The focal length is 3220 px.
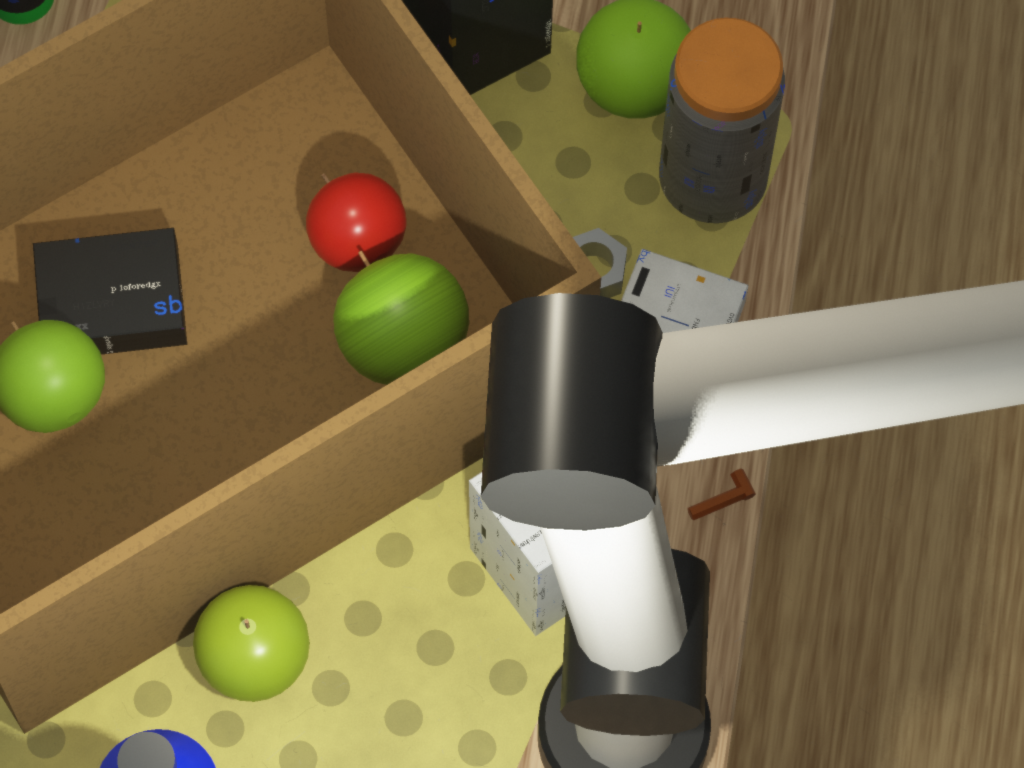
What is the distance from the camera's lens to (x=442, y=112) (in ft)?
6.222

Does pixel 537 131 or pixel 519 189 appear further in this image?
pixel 537 131

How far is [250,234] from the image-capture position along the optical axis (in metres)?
2.010

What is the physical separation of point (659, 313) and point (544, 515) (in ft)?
1.809

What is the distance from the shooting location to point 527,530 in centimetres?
181.6

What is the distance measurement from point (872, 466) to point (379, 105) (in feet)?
3.178

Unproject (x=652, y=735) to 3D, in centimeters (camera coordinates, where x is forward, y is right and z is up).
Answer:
(173.7, 7.6, -19.0)

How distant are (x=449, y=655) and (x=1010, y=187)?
1.228 m

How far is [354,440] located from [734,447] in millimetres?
399

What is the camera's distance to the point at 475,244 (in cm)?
199.7

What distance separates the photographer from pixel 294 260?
2004 millimetres

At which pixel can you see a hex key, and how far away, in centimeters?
[725, 497], 194.1 centimeters

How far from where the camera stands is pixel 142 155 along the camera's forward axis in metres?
2.031

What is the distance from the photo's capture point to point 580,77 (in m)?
2.018

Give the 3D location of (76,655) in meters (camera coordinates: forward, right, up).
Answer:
(1.830, -0.247, -0.154)

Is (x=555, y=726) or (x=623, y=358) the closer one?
(x=623, y=358)

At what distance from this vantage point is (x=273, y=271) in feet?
6.564

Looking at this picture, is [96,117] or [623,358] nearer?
[623,358]
